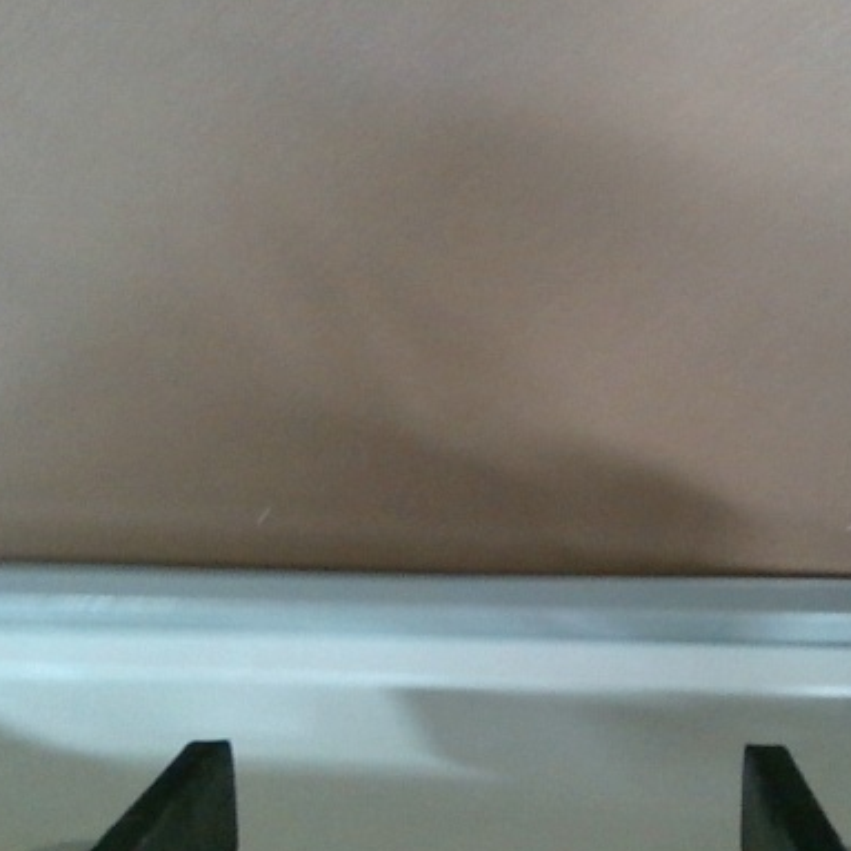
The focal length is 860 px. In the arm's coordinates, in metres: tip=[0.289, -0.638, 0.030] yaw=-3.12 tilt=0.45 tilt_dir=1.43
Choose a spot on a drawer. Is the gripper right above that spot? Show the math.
Drawer: pixel (496, 634)
Spot straight below the gripper: (500, 725)
Offset right in the image ≈ -0.001 m
Offset up in the image ≈ 0.019 m
Image right, in the arm's axes = (cos(yaw), sin(yaw)) = (cos(-3.12), sin(-3.12)) = (-1.000, -0.022)
Image up, in the arm's axes = (-sin(yaw), cos(yaw)) = (0.022, -1.000)
Move = offset right × image right + offset up × image up = -0.001 × (-1.000, -0.022) + 0.019 × (0.022, -1.000) = (0.001, -0.019) m
Goal = tip + move = (0.289, -0.638) + (0.001, -0.019) = (0.290, -0.657) m
Distance to move = √(0.001² + (-0.019)²) = 0.019 m
Lined up (within 0.02 m)? 0.019 < 0.02, so yes
